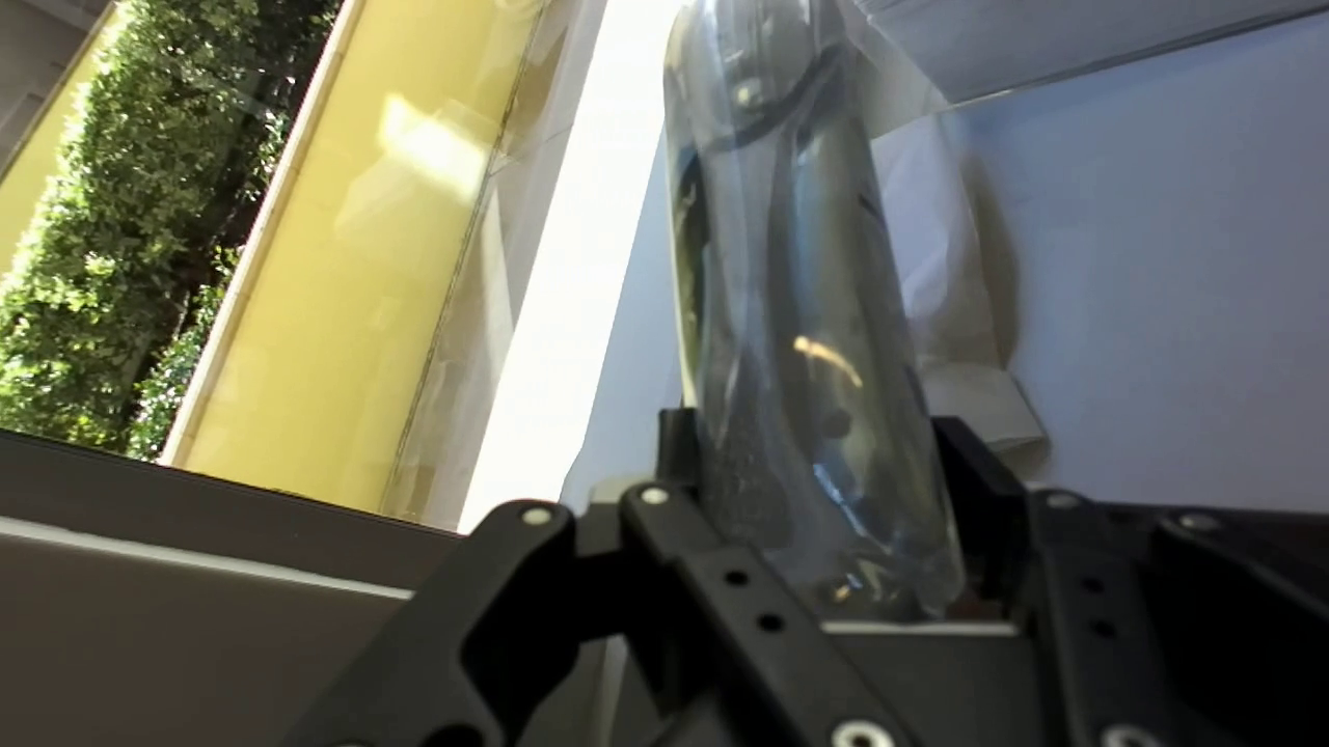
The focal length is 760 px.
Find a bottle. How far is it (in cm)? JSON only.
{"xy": [823, 489], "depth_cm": 14.7}
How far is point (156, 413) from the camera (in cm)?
351.4
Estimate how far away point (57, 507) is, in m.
0.350
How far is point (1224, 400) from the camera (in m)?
0.338
